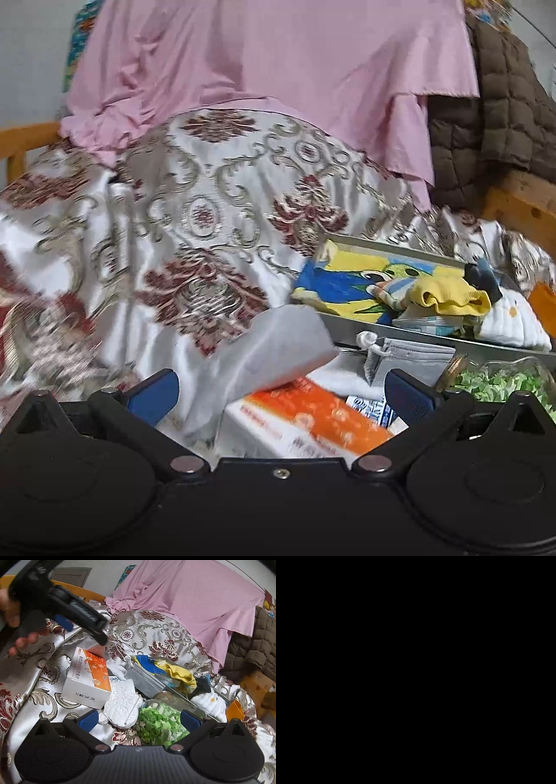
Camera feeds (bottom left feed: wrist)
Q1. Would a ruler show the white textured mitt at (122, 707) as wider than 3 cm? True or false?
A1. True.

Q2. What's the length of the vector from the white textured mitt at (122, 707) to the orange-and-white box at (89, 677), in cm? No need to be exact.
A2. 7

